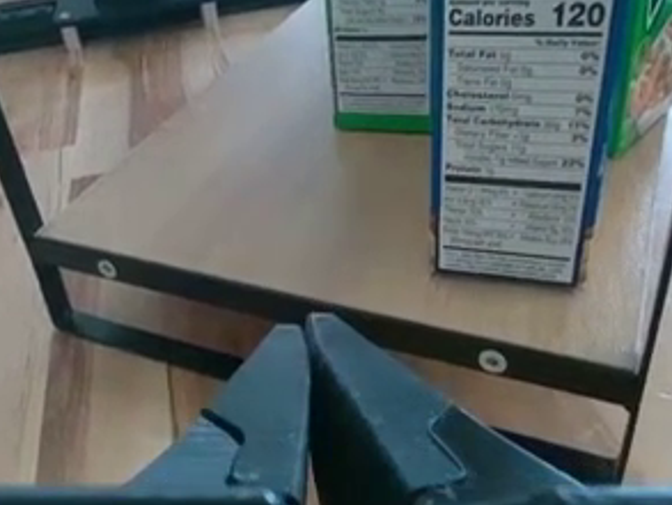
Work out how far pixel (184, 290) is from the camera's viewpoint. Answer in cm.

About 24.1 cm from the camera.

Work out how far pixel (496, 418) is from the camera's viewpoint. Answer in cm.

About 23.4 cm from the camera.

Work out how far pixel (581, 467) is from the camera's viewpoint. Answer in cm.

About 22.3 cm from the camera.

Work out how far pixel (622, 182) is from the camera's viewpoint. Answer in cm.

About 26.4 cm from the camera.

